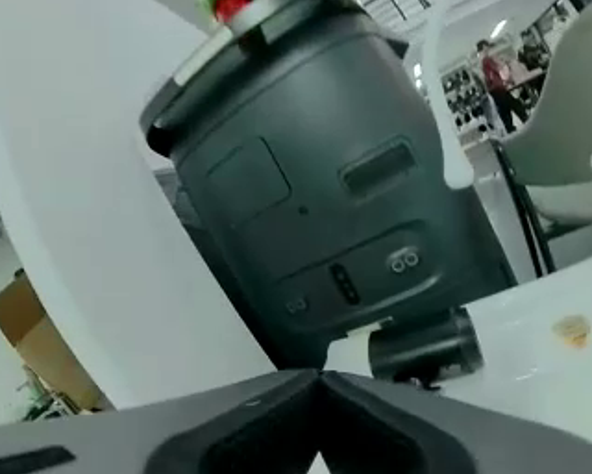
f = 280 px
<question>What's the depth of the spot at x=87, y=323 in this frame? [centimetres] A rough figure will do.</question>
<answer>34 centimetres</answer>
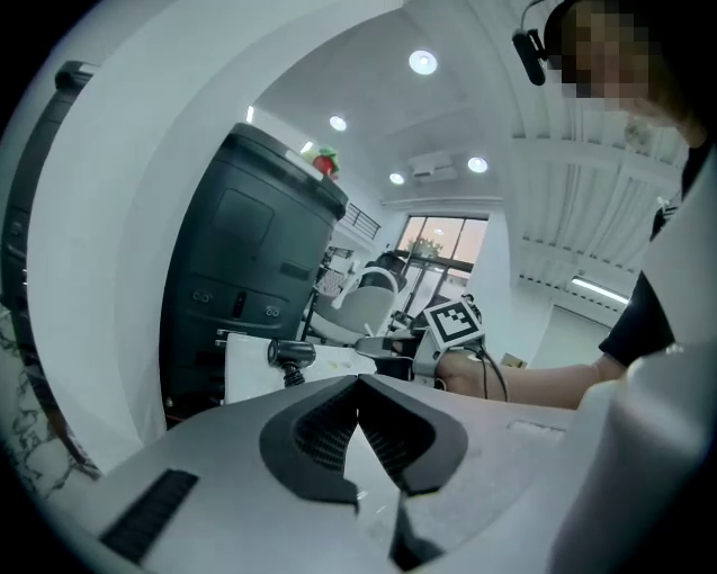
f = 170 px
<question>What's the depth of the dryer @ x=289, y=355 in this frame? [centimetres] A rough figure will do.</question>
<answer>40 centimetres</answer>
